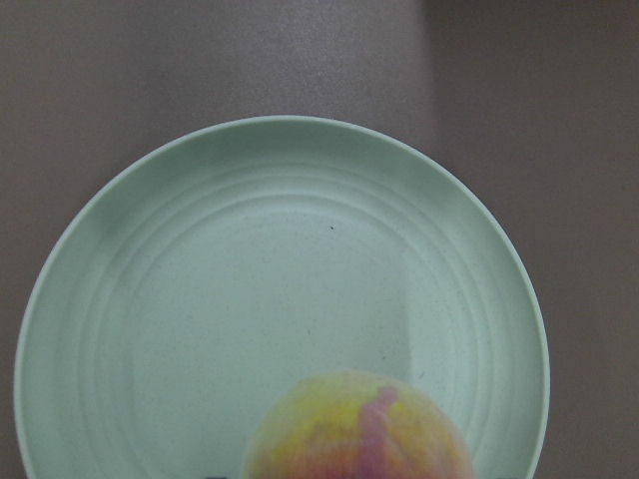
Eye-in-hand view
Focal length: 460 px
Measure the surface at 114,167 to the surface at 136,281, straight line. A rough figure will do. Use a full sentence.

The Euclidean distance from the surface at 114,167 to the surface at 136,281 measures 6 centimeters.

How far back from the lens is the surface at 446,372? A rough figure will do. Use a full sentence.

The distance between the lens and the surface at 446,372 is 22 centimeters.

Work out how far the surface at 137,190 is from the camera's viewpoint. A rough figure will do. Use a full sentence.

The camera sees the surface at 137,190 at a depth of 20 centimeters.

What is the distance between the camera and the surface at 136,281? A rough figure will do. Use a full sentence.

The z-distance from the camera to the surface at 136,281 is 21 centimeters.

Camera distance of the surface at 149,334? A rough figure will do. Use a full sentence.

From the viewpoint of this photo, the surface at 149,334 is 21 centimeters away.

